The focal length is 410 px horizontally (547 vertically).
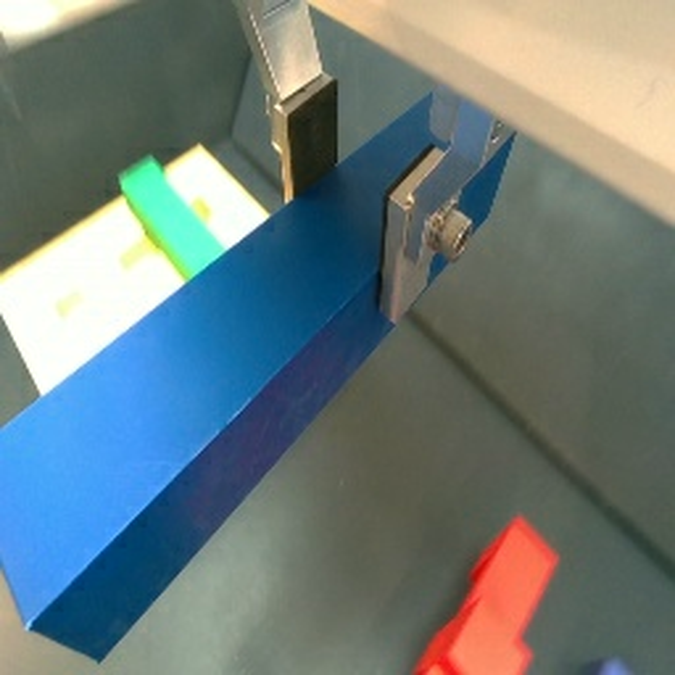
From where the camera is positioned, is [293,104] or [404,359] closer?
[293,104]

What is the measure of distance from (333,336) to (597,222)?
1.037 feet

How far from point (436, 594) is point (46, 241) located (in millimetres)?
476

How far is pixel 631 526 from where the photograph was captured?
1.115ft

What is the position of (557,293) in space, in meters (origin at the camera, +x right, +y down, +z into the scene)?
(0.200, -0.028, 0.359)

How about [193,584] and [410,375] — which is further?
[410,375]

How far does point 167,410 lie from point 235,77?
1.696ft

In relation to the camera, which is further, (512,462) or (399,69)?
(399,69)

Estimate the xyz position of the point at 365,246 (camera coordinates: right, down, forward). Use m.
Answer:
(0.011, -0.022, 0.134)

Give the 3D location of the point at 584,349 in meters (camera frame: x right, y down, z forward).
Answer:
(0.218, 0.008, 0.350)

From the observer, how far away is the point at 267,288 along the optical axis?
4.87 inches

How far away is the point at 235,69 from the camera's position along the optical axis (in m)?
0.532

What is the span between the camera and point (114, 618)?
4.00 inches

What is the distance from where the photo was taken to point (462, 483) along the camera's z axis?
1.173 ft

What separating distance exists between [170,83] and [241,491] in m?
0.468

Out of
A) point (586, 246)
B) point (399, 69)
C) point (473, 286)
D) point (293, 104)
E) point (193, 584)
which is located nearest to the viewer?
point (293, 104)

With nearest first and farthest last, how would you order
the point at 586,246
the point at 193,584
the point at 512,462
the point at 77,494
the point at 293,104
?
the point at 77,494 → the point at 293,104 → the point at 193,584 → the point at 586,246 → the point at 512,462

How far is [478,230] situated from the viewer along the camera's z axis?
1.289 feet

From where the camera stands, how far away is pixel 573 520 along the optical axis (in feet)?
1.136

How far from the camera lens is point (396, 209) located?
11.0 cm

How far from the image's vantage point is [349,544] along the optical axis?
332mm

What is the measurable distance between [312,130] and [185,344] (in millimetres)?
74

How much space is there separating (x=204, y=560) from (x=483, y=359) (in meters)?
0.282
